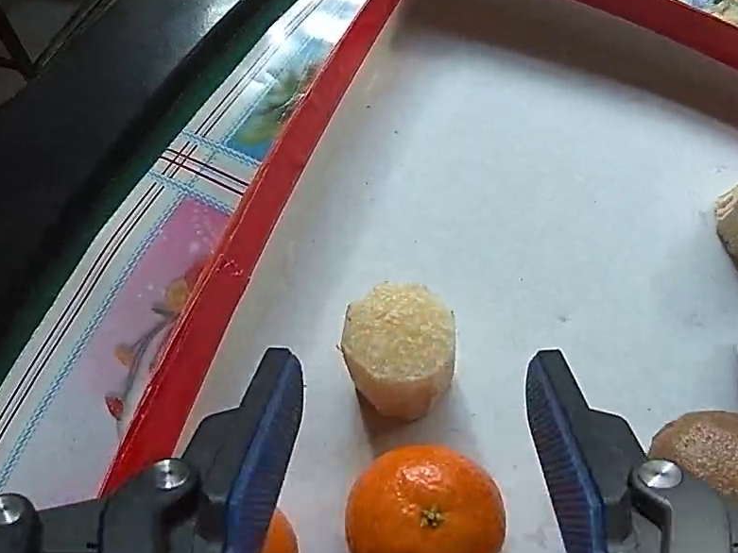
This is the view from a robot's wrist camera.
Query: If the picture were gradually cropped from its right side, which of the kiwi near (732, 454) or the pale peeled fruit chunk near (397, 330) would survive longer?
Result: The pale peeled fruit chunk.
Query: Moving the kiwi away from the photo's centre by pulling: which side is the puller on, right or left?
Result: Right.
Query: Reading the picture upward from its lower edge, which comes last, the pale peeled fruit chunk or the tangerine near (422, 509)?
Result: The pale peeled fruit chunk.
